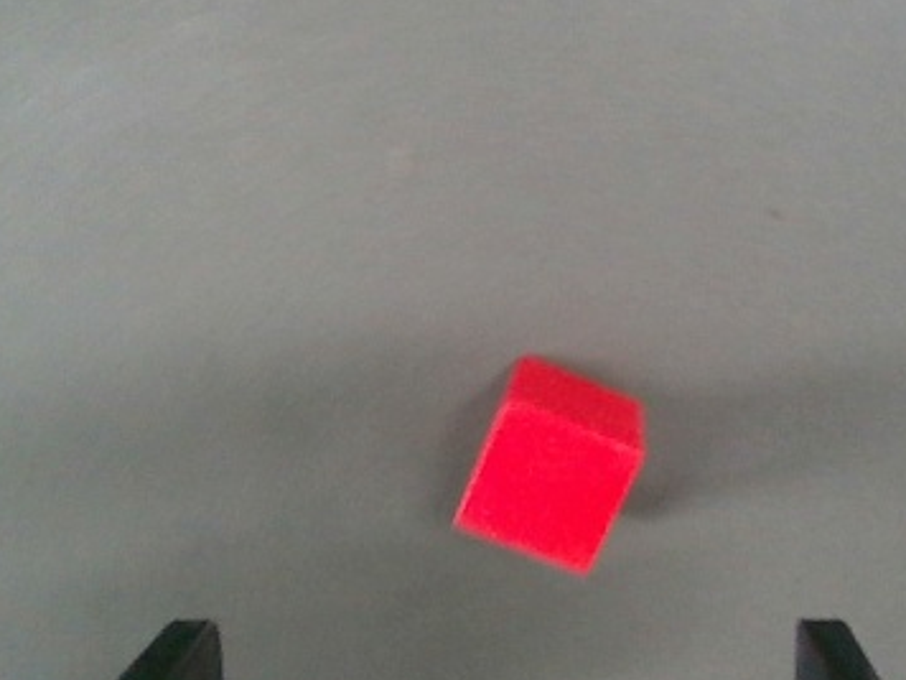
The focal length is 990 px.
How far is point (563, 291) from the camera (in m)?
0.250
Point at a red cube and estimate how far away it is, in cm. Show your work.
Pixel: (561, 457)
Edges: (523, 552), (590, 384)
Apparent size = sqrt((590 - 523)^2 + (552 - 384)^2) = 181 px
Physical size ≈ 4.3 cm
Depth = focal length * physical size / apparent size = 990 * 4.3 / 181 = 23.5 cm
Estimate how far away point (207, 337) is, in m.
0.250
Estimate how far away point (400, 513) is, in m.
0.260
